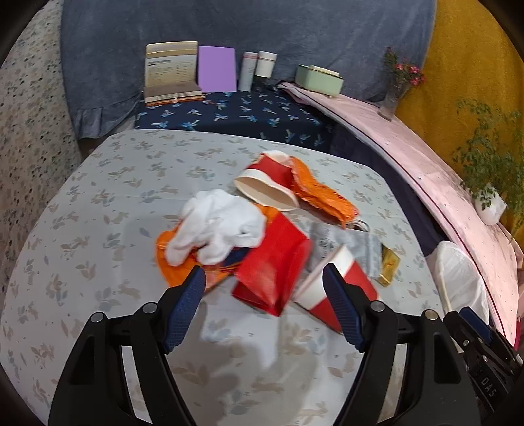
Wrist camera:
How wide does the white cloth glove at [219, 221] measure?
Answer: 8.4 cm
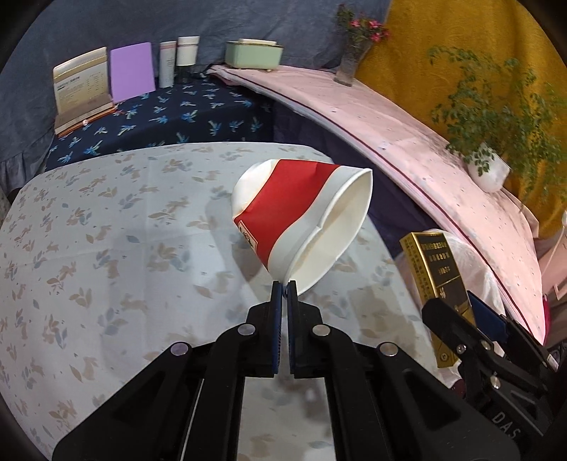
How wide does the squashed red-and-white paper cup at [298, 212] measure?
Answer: 8.5 cm
